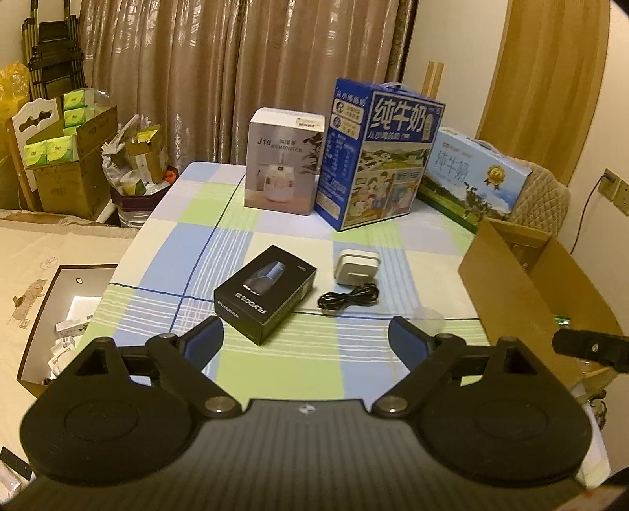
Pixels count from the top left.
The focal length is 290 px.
For the spot at x=323, y=100 versus the table located at x=366, y=374, the deeper object is the spot at x=323, y=100.
The table located at x=366, y=374 lies at a distance from the white appliance box located at x=284, y=161 of about 386 millimetres.
The distance from the camera to the white appliance box located at x=284, y=161 is 525 millimetres.
Comparing the spot at x=295, y=45 and the spot at x=453, y=92, the smaller distance from the camera belongs to the spot at x=453, y=92.
Looking through the camera, the spot at x=245, y=346 is about 346 millimetres away.
The distance between the lens and the spot at x=547, y=338 is 268 millimetres.
The vector from the spot at x=295, y=45 to the spot at x=245, y=346 has a length of 1429 millimetres.
The estimated depth of the spot at x=378, y=35 from the camera is 1130 millimetres.
